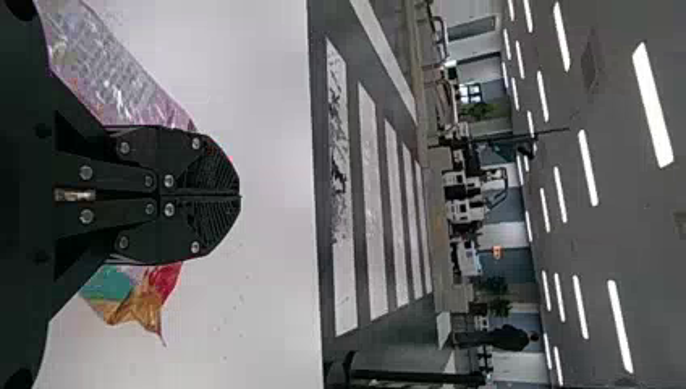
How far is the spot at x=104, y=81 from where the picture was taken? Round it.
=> 0.3 metres from the camera.
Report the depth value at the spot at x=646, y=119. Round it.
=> Looks like 3.6 metres.
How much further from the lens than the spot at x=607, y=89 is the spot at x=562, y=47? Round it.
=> I'd say 1.5 metres.
